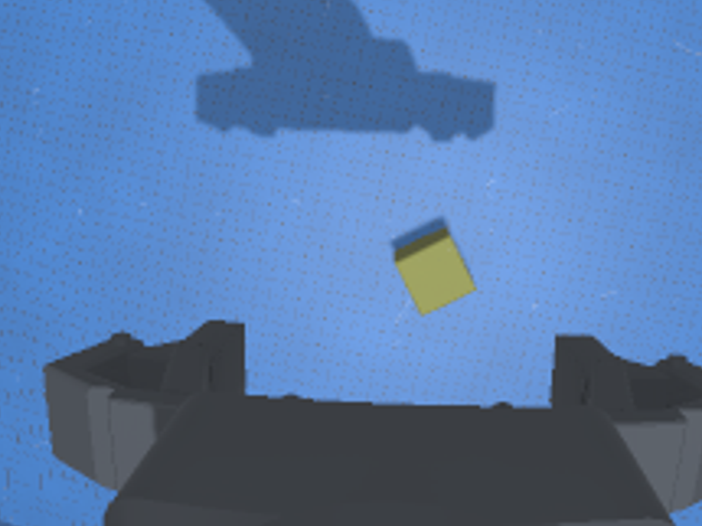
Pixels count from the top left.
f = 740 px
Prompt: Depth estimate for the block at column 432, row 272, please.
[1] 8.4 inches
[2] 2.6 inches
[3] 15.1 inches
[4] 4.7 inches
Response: [3]

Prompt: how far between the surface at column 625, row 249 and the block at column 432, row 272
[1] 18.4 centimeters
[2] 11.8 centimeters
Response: [2]

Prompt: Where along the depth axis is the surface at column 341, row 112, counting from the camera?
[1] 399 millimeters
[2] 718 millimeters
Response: [1]

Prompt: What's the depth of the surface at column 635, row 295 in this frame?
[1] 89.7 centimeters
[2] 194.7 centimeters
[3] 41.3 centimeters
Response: [3]

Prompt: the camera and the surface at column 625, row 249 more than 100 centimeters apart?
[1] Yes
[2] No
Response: [2]

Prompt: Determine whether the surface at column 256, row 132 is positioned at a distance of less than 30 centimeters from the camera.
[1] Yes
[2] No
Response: [2]

